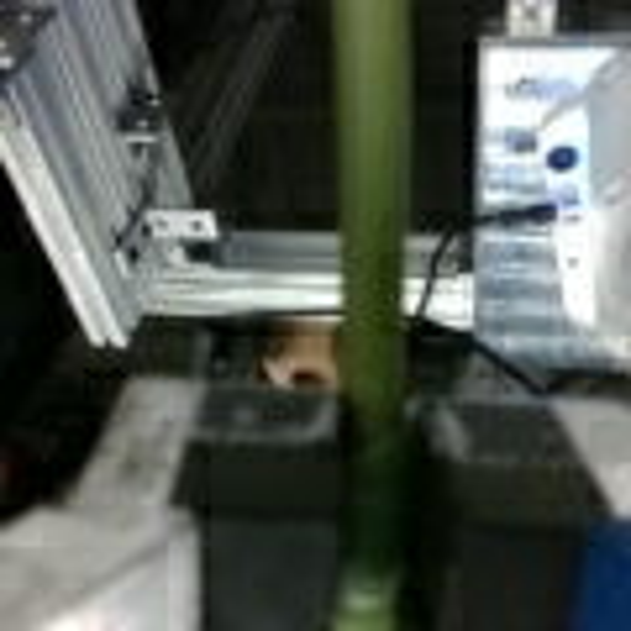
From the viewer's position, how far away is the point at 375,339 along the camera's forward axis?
0.071 metres

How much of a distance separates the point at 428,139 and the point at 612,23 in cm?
60.8

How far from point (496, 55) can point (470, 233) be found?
0.570 feet

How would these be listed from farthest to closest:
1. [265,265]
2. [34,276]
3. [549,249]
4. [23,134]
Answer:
[34,276], [265,265], [549,249], [23,134]

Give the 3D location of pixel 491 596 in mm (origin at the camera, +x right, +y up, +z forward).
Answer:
(11, -19, 59)

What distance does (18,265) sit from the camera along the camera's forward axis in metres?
0.708

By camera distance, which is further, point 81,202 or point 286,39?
point 286,39

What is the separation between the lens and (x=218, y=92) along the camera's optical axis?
2.912 feet

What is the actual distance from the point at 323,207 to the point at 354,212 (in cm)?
111.6

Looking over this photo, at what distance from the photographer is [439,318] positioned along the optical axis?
59.6 centimetres

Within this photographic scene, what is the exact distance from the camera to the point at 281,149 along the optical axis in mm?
1124

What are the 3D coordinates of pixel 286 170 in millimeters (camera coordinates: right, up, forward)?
(-78, 243, 1141)

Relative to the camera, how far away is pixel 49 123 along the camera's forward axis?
438 millimetres

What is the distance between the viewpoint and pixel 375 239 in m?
0.069

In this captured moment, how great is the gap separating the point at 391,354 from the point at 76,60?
44.6 centimetres

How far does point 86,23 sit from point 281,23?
548 mm

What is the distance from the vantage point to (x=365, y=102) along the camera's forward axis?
66mm

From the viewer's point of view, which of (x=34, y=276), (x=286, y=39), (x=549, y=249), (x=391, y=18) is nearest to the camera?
(x=391, y=18)

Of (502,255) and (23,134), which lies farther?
(502,255)

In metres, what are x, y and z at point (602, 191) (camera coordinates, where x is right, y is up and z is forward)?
(0.122, 0.069, 0.374)

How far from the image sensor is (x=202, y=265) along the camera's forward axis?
2.015 feet

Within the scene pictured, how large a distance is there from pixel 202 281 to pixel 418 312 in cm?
17.7
